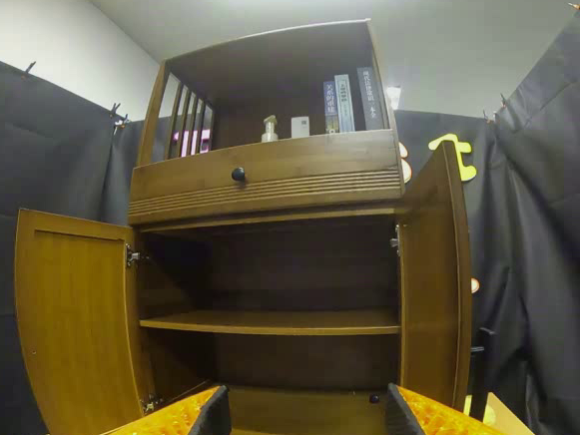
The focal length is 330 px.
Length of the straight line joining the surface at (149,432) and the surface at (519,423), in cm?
87.6 cm.

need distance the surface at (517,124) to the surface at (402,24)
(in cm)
99.9 cm.

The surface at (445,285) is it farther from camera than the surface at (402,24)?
No.

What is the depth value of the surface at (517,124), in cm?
104.8 cm.

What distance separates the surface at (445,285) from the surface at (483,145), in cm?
142.3 cm.

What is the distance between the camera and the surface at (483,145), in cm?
132.4 cm.

